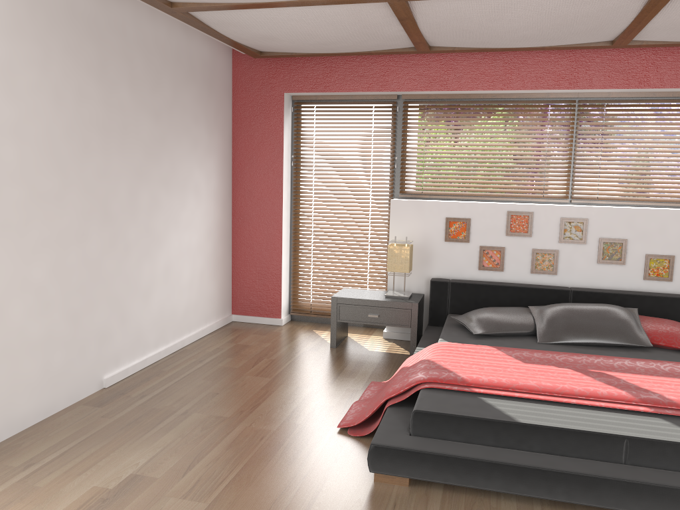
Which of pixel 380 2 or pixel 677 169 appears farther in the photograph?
pixel 677 169

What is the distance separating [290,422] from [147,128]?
7.31 ft

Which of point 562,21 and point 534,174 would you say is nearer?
point 562,21

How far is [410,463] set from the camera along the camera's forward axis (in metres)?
2.61

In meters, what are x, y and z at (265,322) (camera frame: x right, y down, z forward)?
(-0.69, 0.63, 5.48)

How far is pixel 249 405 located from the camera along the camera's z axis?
3545 millimetres

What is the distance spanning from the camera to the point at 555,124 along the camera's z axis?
4816 mm

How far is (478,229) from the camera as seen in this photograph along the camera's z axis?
4.81 metres

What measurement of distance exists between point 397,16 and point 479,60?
1.37m

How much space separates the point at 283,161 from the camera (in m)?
5.28

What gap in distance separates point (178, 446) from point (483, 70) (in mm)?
3616

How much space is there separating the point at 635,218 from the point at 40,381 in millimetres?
4213

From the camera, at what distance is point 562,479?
245cm

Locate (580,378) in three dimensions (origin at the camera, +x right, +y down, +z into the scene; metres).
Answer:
(1.27, 0.65, 3.10)

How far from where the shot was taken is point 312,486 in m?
2.64

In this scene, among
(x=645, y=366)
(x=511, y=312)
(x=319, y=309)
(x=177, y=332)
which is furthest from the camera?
(x=319, y=309)

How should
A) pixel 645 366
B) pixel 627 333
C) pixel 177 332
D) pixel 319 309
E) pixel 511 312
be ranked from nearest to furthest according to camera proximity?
pixel 645 366, pixel 627 333, pixel 511 312, pixel 177 332, pixel 319 309

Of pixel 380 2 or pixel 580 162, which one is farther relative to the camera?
pixel 580 162

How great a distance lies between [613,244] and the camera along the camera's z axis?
4559 millimetres

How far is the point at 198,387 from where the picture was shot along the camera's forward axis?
12.5 ft

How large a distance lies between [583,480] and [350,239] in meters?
3.28

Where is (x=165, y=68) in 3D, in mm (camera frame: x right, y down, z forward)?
(-1260, -1341, 4239)

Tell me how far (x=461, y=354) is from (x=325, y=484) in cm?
127
